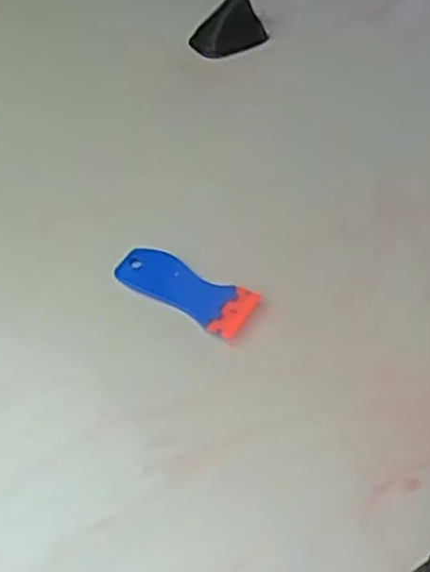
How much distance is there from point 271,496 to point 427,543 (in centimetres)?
9.0

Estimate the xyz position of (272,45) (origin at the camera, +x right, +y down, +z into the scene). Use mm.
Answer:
(51, -209, 676)

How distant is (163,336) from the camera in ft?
1.575

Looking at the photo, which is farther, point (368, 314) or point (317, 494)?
point (368, 314)

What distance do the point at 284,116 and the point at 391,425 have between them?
1.149ft

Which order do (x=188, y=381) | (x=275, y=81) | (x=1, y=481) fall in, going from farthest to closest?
(x=275, y=81)
(x=188, y=381)
(x=1, y=481)

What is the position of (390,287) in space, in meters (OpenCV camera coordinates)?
(0.118, 0.001, 0.500)

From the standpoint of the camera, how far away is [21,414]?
44.6cm

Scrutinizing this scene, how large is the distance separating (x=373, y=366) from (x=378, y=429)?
44 millimetres

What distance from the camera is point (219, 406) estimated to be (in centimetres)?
44.5

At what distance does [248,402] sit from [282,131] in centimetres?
34.1

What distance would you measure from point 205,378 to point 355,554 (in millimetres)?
136

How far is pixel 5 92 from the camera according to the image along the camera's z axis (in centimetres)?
121.1

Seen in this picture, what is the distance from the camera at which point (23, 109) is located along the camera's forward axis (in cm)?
120.0

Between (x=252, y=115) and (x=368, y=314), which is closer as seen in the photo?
(x=368, y=314)

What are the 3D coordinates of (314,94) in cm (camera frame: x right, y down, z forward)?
(8.9, -17.0, 68.5)

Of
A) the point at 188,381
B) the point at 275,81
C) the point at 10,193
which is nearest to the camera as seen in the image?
the point at 188,381

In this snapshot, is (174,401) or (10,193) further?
(10,193)

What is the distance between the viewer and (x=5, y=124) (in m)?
1.219

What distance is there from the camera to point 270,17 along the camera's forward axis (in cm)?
67.7

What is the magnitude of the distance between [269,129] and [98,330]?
314 millimetres

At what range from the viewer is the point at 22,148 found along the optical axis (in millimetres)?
1211

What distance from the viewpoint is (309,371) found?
460 millimetres
